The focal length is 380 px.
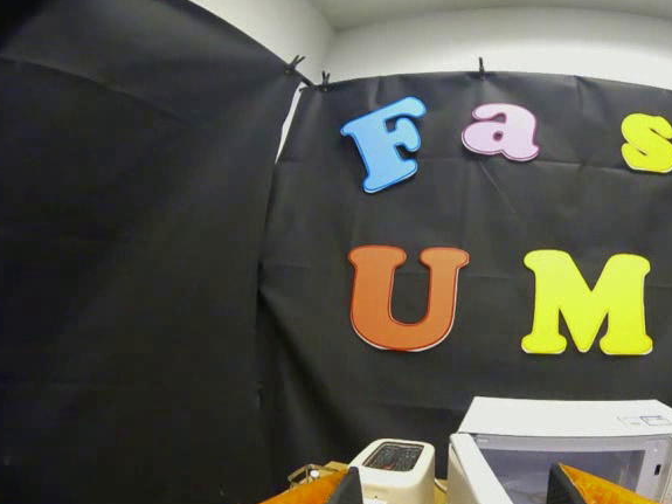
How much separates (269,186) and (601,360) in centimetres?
108.2

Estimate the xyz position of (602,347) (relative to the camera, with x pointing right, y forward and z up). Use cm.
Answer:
(60.7, 67.3, -24.3)

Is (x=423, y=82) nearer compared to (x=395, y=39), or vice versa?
(x=423, y=82)

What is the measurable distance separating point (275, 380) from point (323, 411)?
18.2 centimetres

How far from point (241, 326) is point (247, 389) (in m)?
0.20

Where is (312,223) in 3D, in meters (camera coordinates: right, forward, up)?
(-0.072, 1.103, 0.093)

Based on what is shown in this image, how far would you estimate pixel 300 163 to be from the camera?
1.18 m

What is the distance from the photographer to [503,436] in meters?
0.40

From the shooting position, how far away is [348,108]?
3.937 ft

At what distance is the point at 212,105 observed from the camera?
99.2 cm

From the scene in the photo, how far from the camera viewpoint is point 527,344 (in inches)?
29.80

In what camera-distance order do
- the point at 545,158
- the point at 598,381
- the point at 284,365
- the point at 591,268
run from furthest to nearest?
the point at 284,365 > the point at 545,158 > the point at 591,268 > the point at 598,381

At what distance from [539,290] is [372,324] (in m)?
0.43

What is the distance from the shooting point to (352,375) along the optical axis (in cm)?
92.2

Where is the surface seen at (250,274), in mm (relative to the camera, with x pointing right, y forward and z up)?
(-250, 1069, -64)

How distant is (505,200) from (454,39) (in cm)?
87.3

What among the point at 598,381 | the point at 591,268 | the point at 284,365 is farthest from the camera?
the point at 284,365

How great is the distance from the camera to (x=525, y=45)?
3.585ft

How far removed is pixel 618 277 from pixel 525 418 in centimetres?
51.6

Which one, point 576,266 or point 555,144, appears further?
point 555,144

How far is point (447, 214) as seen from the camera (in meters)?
0.96

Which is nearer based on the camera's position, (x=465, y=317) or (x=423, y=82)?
(x=465, y=317)

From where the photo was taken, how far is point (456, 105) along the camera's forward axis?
1061mm
